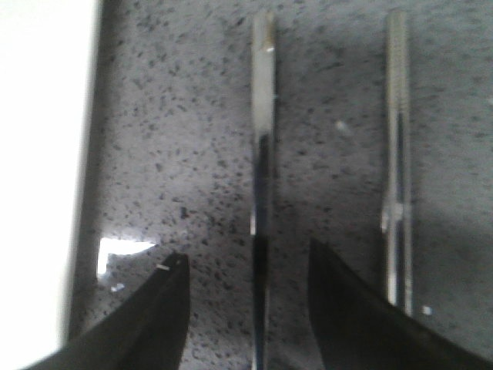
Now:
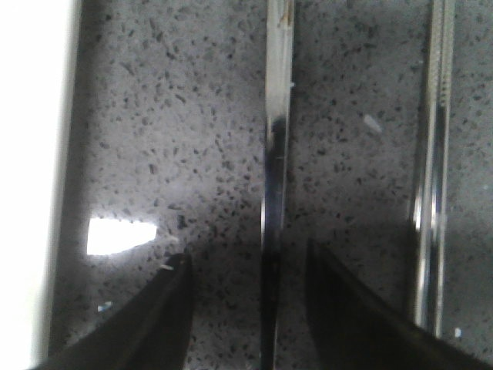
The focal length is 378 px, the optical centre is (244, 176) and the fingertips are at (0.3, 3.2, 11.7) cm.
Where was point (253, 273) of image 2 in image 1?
[246, 258]
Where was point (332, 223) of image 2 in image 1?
[313, 214]
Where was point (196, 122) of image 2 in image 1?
[195, 128]
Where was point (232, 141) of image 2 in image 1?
[226, 143]
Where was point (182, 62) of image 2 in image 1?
[182, 78]
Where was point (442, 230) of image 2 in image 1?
[408, 219]
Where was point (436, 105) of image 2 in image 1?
[397, 113]
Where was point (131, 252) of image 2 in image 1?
[140, 239]
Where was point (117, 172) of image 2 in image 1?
[128, 170]
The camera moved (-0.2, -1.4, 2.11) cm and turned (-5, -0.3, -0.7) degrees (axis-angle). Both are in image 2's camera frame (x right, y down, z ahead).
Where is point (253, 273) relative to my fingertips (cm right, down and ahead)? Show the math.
Match in image 1: (246, 258)
Lens distortion: small
Without the rotation = (246, 258) rotated by (5, 0.3, 0.7) degrees = (247, 224)
Disparity in y = 224 - 273 = -49 px
Pixels from centre = 224 - 176 = 48 px
Depth = (focal length × move down - pixels from centre × move ahead) / disparity = (378 × (-1.4) - 48 × 2.11) / (-49) = (-529.2 - 101.28) / (-49) = -630.48 / (-49) = 12.9 cm
Right of the camera = (x - centre x) × depth / focal length = (253 - 244) × 12.9 / 378 = 0.3 cm
Down from the camera = (y - centre y) × depth / focal length = (273 - 176) × 12.9 / 378 = 3.3 cm
Offset = (right, down, depth) - fingertips = (0.3, 3.3, 12.9) - (0.3, 3.2, 11.7) = (0.0, 0.1, 1.2) cm
Between the fingers? maybe
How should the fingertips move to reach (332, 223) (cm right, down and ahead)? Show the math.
Match in image 1: (313, 214)
Lens distortion: small
Without the rotation = (313, 214) rotated by (5, 0.3, 0.7) degrees = (314, 182)
Disparity in y = 182 - 223 = -41 px
Pixels from centre = 182 - 176 = 6 px
Depth = (focal length × move down - pixels from centre × move ahead) / disparity = (378 × (-1.4) - 6 × 2.11) / (-41) = (-529.2 - 12.66) / (-41) = -541.86 / (-41) = 13.2 cm
Right of the camera = (x - centre x) × depth / focal length = (332 - 244) × 13.2 / 378 = 3.1 cm
Down from the camera = (y - centre y) × depth / focal length = (223 - 176) × 13.2 / 378 = 1.6 cm
Offset = (right, down, depth) - fingertips = (3.1, 1.6, 13.2) - (0.3, 3.2, 11.7) = (2.8, -1.6, 1.5) cm
Between the fingers? no
